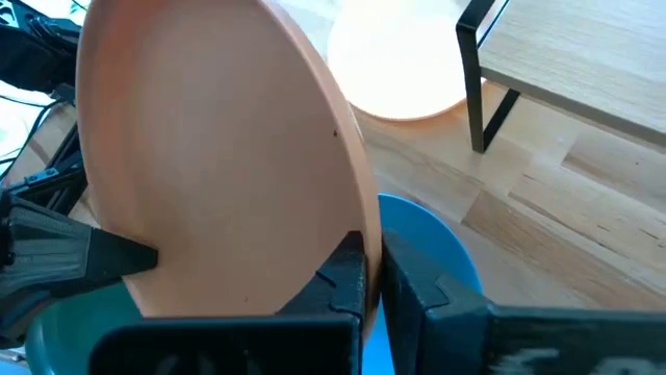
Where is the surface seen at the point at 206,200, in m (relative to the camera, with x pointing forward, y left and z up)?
(0.162, 0.064, -0.006)

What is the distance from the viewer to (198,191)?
16.4cm

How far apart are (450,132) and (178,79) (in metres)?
0.262

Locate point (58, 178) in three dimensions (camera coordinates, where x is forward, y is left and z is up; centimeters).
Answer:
(47.0, 39.6, 1.3)

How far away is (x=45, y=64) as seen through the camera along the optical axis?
379mm

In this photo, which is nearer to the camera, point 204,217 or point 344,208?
point 344,208

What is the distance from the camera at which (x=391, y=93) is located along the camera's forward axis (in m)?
0.366

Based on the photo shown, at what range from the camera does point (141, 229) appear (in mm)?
197

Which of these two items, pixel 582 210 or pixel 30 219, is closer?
pixel 30 219

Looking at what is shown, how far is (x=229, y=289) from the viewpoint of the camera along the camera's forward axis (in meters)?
0.165

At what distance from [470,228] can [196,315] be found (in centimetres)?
24.0

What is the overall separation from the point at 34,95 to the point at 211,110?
682mm

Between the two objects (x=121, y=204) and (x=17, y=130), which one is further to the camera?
(x=17, y=130)

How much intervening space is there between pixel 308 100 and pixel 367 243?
51 mm

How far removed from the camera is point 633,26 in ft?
0.552

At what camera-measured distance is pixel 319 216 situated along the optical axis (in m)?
0.122

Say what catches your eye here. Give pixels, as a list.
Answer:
- blue plate (437, 250)

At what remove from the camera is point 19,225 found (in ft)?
0.547
